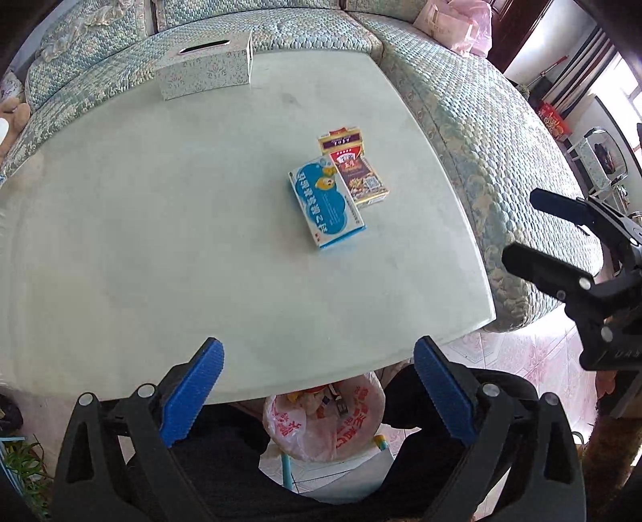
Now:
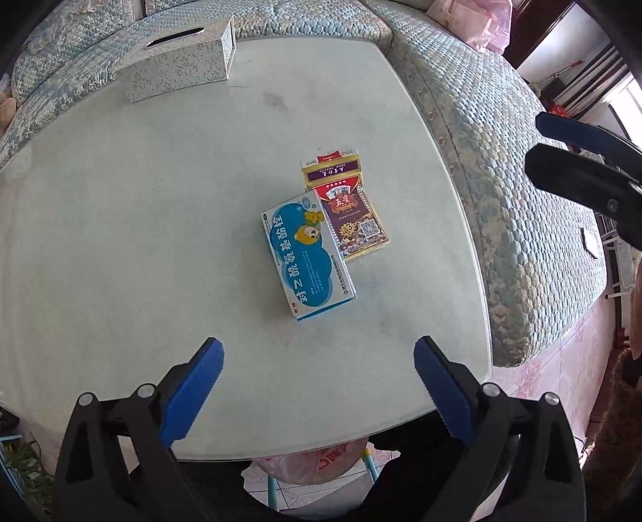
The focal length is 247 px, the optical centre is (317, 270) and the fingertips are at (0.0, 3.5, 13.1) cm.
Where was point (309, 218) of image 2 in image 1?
[325, 172]
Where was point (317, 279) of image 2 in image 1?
[335, 213]
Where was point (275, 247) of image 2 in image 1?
[299, 194]
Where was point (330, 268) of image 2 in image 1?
[344, 205]
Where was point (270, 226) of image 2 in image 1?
[295, 180]
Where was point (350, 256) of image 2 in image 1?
[359, 201]
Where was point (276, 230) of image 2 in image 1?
[300, 182]
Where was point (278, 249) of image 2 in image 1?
[302, 195]
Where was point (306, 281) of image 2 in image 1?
[325, 215]
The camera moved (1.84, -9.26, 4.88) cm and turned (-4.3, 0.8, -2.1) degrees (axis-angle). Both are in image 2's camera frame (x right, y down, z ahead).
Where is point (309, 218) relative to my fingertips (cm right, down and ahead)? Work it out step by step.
Same point in image 1: (325, 172)
Lens distortion: too large to triangulate
Depth by eye ~ 22.8 cm
Right of the camera = (x - centre x) * depth / focal length = (309 - 317) * 22.8 / 247 = -0.7 cm
Down from the camera = (y - centre y) * depth / focal length = (218 - 270) * 22.8 / 247 = -4.8 cm
Offset = (right, down, depth) - fingertips = (-0.7, -4.8, 22.8) - (0.0, 3.5, 13.1) = (-0.7, -8.3, 9.7) cm
If I closed now, would that point be between the fingertips? no
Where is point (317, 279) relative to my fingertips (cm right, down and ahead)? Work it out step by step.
Same point in image 1: (335, 213)
Lens distortion: small
With the camera's turn undone = (335, 213) rotated by (4.3, -0.8, 2.1) degrees = (334, 194)
Disparity in y = 194 - 279 = -85 px
Pixels from centre = 194 - 270 = -76 px
Depth = (focal length * move down - pixels from centre * move ahead) / disparity = (247 * (-9.26) - (-76) * 4.88) / (-85) = (-2287.22 - (-370.88)) / (-85) = -1916.34 / (-85) = 22.5 cm
Right of the camera = (x - centre x) * depth / focal length = (317 - 317) * 22.5 / 247 = 0.0 cm
Down from the camera = (y - centre y) * depth / focal length = (279 - 270) * 22.5 / 247 = 0.8 cm
Offset = (right, down, depth) - fingertips = (0.0, 0.8, 22.5) - (0.0, 3.5, 13.1) = (0.0, -2.7, 9.4) cm
If I closed now, would that point be between the fingertips? no
